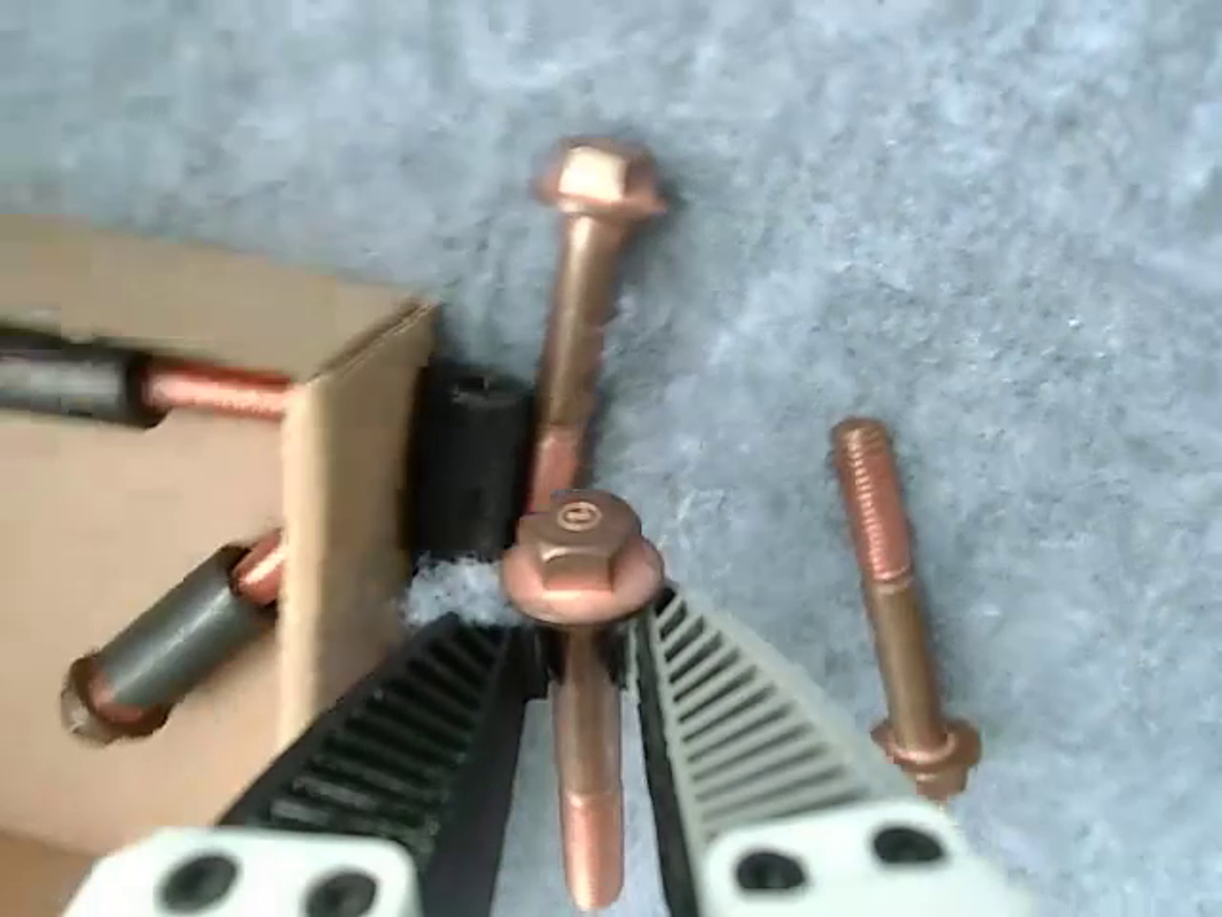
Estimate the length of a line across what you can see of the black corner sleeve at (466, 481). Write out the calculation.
Real span ≈ 3.2 cm
Edge pixels: (459, 557), (478, 367)
Apparent span = √((478 − 459)² + (557 − 367)²) = 191 px
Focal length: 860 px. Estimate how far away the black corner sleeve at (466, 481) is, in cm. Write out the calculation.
Depth = focal length × real span ÷ apparent span = 860 × 3.2 ÷ 191 = 14.4 cm
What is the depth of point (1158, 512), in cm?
15.0
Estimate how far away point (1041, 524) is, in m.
0.152
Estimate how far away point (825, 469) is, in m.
0.151
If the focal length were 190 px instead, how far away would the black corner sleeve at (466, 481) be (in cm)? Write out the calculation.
Depth = focal length × real span ÷ apparent span = 190 × 3.2 ÷ 191 = 3.2 cm
